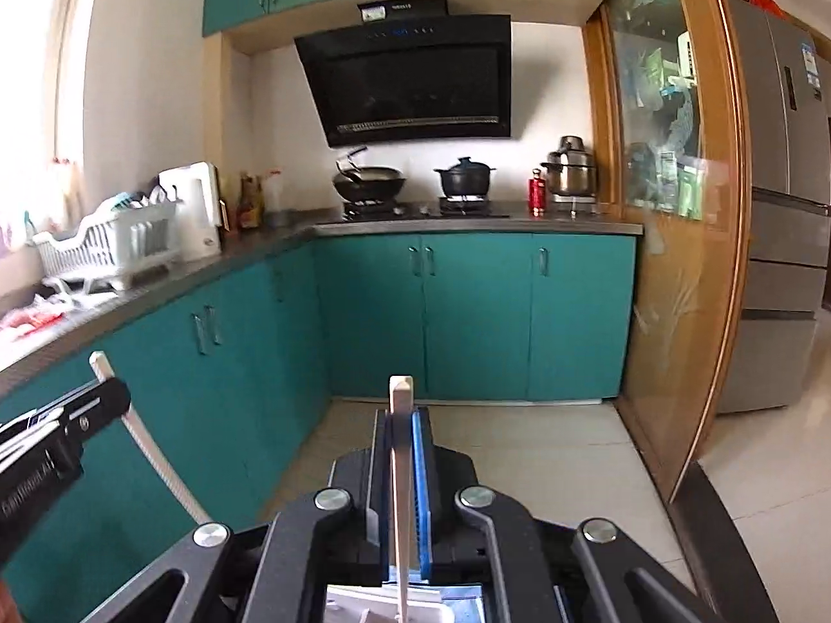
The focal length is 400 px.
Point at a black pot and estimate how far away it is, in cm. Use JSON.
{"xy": [468, 177], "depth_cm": 155.3}
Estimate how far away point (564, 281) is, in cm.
143.3
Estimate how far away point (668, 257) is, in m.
1.13
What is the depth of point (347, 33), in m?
1.32
